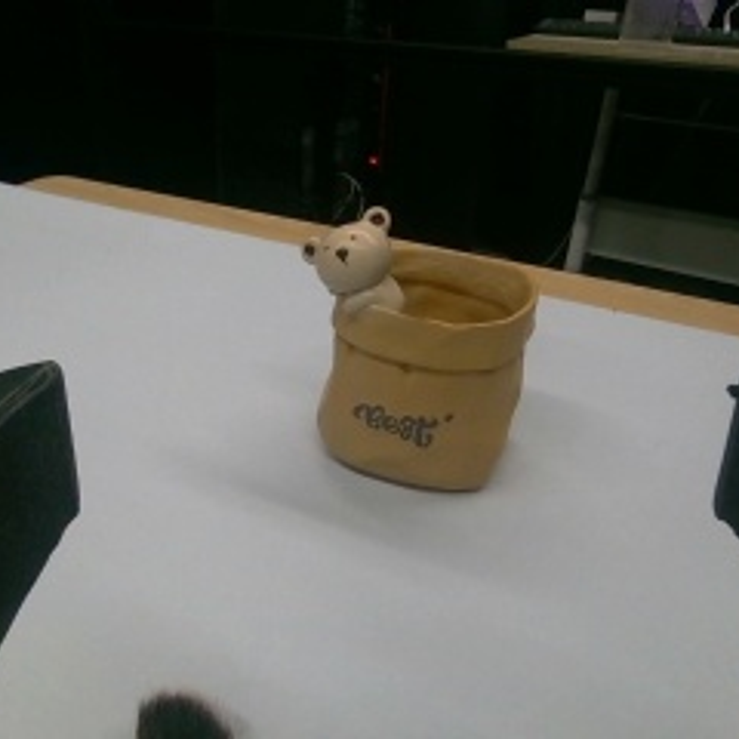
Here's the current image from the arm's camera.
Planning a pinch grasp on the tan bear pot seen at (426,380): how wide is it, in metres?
Close to 0.072 m.
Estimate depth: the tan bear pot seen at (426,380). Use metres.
Around 0.240 m.
